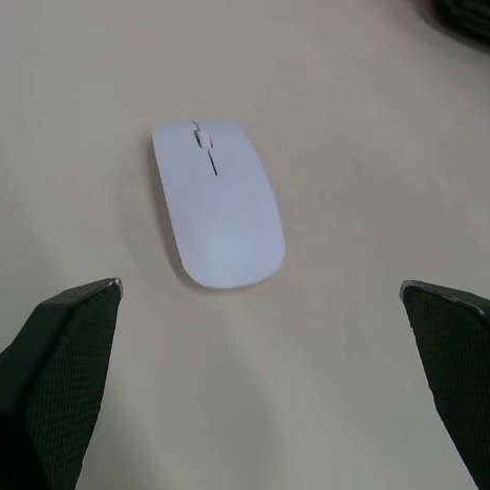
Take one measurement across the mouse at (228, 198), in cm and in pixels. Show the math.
Actual size ≈ 5.7 cm
Endpoints: (169, 213), (271, 188)
Size in the image = √((271 − 169)² + (213 − 188)²) = 105 px
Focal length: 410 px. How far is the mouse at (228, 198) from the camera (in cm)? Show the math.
Depth = focal length × actual size ÷ size in the image = 410 × 5.7 ÷ 105 = 22.3 cm
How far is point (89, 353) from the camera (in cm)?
7.9
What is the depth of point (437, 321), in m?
0.086
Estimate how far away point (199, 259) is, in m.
0.199
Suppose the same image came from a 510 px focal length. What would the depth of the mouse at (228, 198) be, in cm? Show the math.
Depth = focal length × actual size ÷ size in the image = 510 × 5.7 ÷ 105 = 27.7 cm
